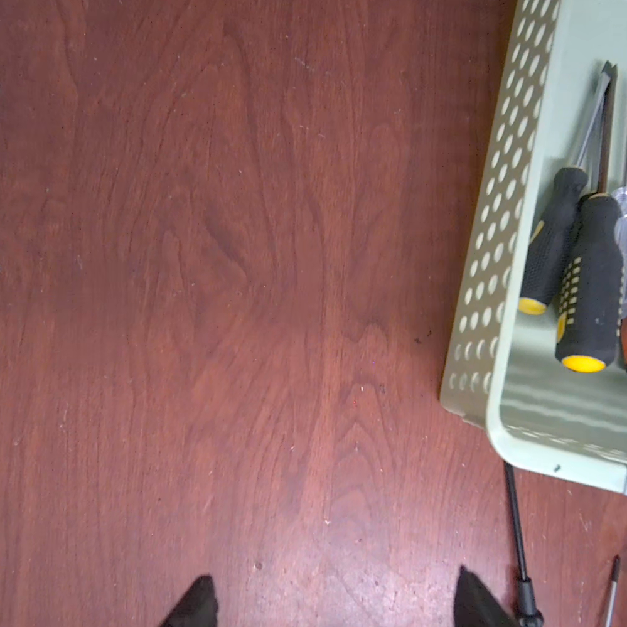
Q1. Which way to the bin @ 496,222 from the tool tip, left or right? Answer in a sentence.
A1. Horizontally, the bin @ 496,222 is offset from the gripper to the right.

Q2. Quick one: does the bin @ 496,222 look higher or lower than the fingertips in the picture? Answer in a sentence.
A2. In the picture, the bin @ 496,222 appears higher than the fingertips.

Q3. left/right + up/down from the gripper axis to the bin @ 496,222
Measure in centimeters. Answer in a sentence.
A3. To line the gripper up with the bin @ 496,222 in its own frame, it should move 8.0 cm right and 4.2 cm up.

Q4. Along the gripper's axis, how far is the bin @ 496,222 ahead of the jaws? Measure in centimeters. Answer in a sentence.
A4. The gripper's remaining advance to be level with the bin @ 496,222 is 15.9 cm.

